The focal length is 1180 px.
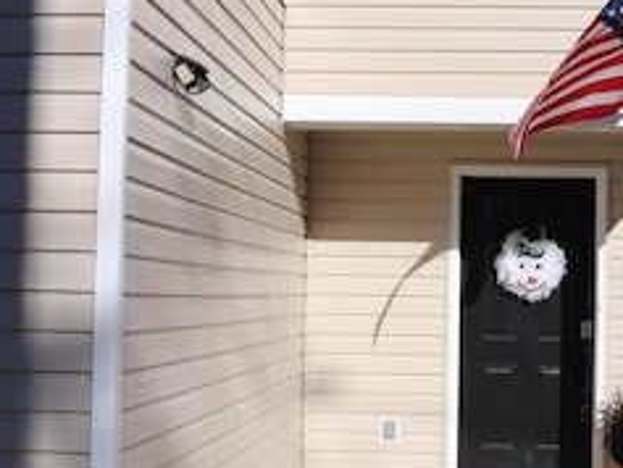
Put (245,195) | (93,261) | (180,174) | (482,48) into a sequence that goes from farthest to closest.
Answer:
1. (482,48)
2. (245,195)
3. (180,174)
4. (93,261)

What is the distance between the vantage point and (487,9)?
6787mm

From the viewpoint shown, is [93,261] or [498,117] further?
[498,117]

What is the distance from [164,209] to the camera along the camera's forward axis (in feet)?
14.4

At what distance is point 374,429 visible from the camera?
749cm

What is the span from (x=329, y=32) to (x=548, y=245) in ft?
6.29

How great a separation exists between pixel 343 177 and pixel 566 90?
198 centimetres

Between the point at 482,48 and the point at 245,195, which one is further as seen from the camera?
the point at 482,48

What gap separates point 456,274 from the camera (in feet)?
24.4

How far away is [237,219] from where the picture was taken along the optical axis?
560 centimetres

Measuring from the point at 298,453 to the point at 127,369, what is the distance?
364 centimetres

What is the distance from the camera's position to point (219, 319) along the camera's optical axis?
5.30 metres

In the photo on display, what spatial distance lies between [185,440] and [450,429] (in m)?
3.01

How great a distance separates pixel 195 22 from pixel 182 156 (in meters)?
0.57

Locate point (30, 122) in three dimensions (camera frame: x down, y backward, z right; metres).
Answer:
(-0.36, -3.97, -0.89)

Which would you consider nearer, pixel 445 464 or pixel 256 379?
pixel 256 379

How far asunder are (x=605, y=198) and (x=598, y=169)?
19 cm

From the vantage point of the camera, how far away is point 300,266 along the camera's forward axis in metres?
7.42

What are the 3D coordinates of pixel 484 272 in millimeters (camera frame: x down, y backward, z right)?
(245, -7491, 1107)

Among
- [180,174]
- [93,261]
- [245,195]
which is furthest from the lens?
[245,195]

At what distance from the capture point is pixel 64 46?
13.0ft

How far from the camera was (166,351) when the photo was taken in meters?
4.46

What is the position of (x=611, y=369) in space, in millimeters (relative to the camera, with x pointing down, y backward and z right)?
(848, -7194, 1859)
